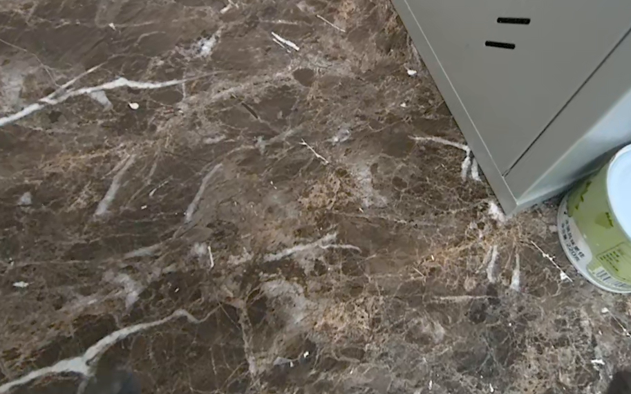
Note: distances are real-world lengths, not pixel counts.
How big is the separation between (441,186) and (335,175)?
0.248ft

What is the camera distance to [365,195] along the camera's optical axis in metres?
0.32

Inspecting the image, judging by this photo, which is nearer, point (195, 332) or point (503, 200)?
point (195, 332)

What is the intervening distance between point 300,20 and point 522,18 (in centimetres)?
19.2

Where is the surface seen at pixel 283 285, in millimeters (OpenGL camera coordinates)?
(-18, -49, -297)

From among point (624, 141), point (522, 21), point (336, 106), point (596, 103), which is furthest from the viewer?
point (336, 106)

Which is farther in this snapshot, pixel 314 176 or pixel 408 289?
pixel 314 176

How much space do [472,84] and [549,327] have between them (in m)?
0.16

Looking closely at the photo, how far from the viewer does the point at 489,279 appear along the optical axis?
301mm

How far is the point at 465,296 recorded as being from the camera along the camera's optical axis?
297mm

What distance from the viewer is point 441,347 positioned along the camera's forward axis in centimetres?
28.6

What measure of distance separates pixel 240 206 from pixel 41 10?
0.22 meters

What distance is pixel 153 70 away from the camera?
1.150 ft

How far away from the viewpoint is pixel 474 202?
0.32 m

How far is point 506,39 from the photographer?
255 mm

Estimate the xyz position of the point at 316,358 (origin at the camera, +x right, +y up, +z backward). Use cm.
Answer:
(0.3, -8.5, -28.3)

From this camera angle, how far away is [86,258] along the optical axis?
0.988 ft

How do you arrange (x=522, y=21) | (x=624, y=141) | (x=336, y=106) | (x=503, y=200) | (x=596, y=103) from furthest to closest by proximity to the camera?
(x=336, y=106), (x=503, y=200), (x=624, y=141), (x=522, y=21), (x=596, y=103)

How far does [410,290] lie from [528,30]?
163 mm

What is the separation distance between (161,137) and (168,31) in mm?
89

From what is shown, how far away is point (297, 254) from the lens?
30.5cm

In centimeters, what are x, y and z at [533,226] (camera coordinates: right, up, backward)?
(15.4, -1.9, -31.5)
